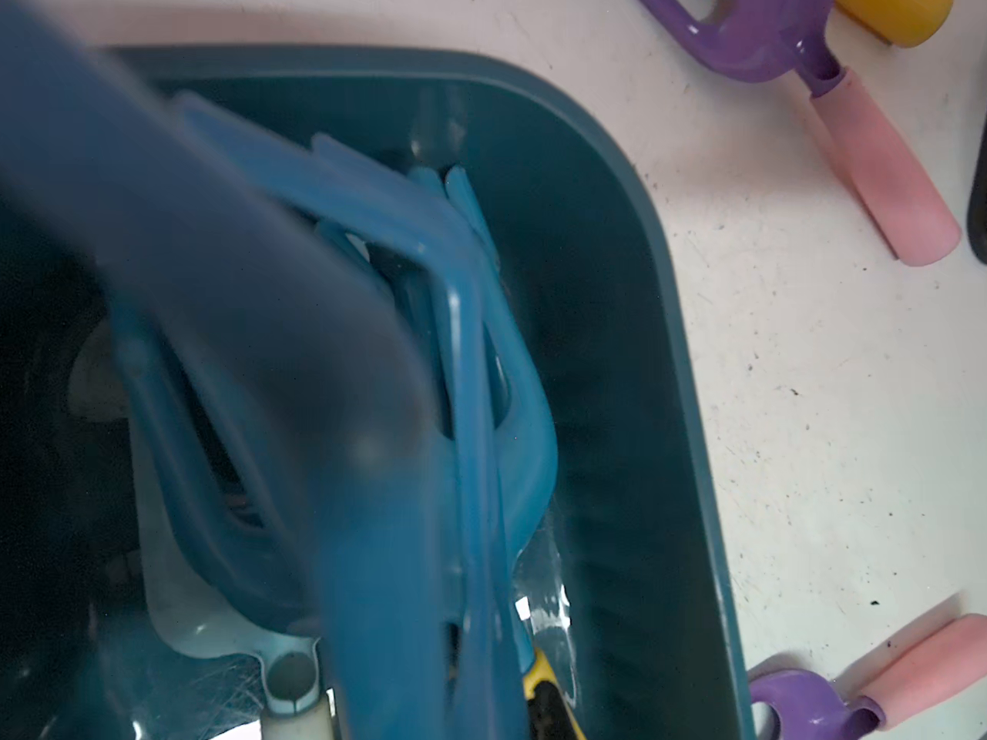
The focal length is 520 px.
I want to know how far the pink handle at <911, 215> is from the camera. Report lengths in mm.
Approx. 242 mm
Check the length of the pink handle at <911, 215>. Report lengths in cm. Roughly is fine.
Approx. 10 cm
